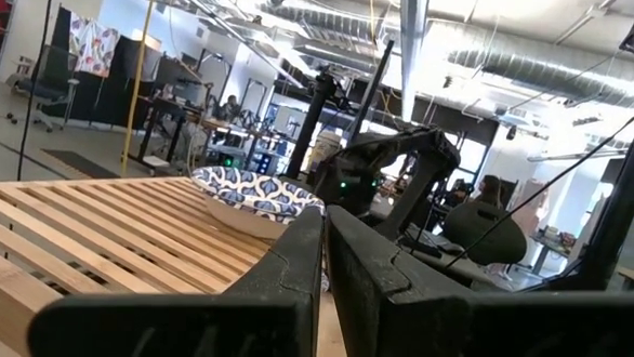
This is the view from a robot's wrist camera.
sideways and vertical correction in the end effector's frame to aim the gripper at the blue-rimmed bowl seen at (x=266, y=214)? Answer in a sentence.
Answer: Shift 42 millimetres to the left and 143 millimetres down.
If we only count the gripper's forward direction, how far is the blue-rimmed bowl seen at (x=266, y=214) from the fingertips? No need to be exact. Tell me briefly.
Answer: 277 millimetres ahead.
